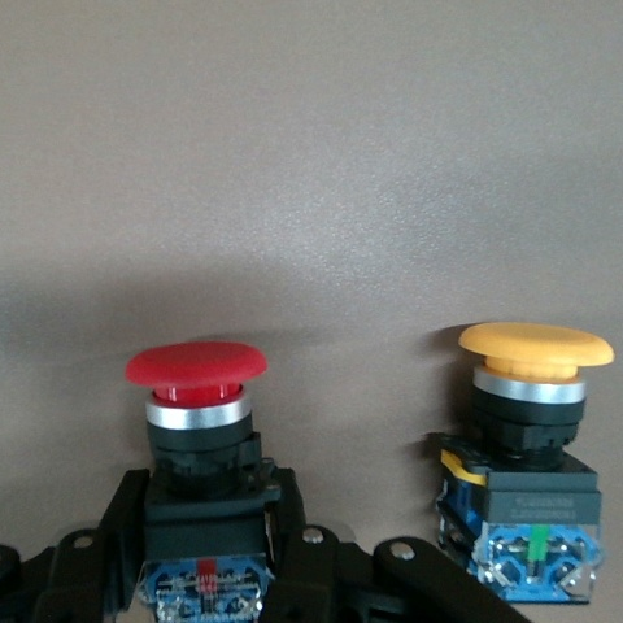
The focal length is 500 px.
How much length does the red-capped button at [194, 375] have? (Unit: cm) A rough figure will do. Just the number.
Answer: 4
